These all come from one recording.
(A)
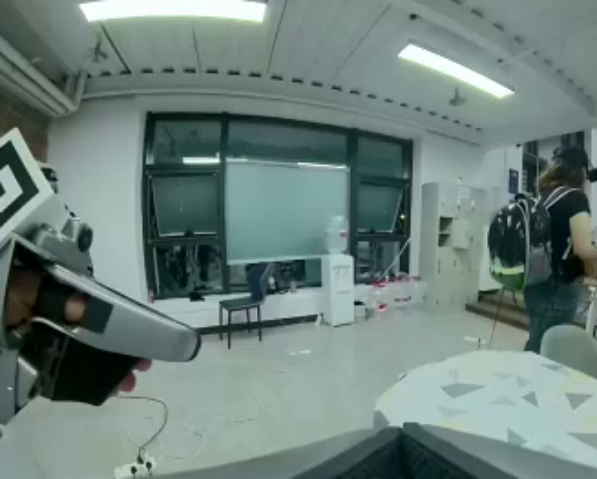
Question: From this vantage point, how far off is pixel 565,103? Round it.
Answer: ~2.2 meters

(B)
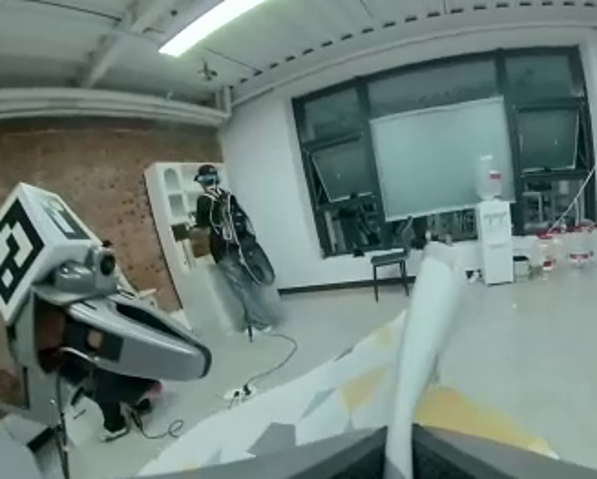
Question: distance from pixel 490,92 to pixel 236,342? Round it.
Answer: ~3.9 meters

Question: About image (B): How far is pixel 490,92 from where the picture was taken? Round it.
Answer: ~2.5 meters

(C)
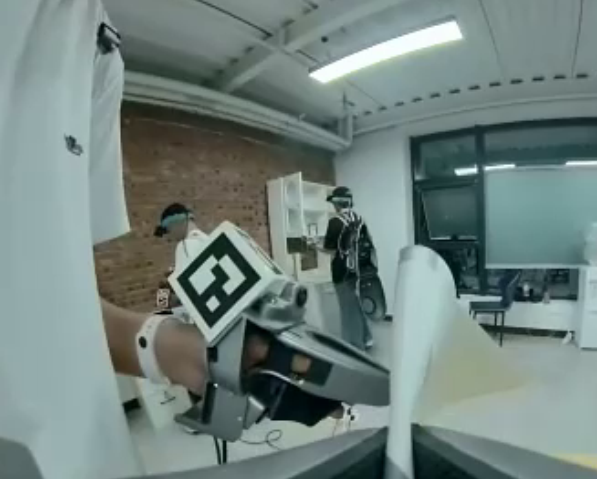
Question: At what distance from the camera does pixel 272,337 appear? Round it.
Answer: ~0.2 meters

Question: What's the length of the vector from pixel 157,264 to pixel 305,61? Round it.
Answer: ~2.2 meters

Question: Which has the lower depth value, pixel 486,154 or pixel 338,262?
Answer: Pixel 338,262

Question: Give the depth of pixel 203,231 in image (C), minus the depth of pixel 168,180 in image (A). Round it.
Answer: -0.7 meters

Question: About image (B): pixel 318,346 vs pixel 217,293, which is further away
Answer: Pixel 217,293

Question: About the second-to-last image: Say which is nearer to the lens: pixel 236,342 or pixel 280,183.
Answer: Pixel 236,342

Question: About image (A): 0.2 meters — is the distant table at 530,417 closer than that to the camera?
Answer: No

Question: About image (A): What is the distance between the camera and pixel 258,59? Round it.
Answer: ~2.8 meters

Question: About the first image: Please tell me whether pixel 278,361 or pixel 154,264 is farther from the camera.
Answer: Pixel 154,264

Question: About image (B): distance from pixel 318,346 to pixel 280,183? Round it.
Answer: ~2.3 meters

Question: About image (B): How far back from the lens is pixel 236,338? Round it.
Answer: ~2.8 meters

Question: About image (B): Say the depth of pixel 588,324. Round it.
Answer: ~1.1 meters

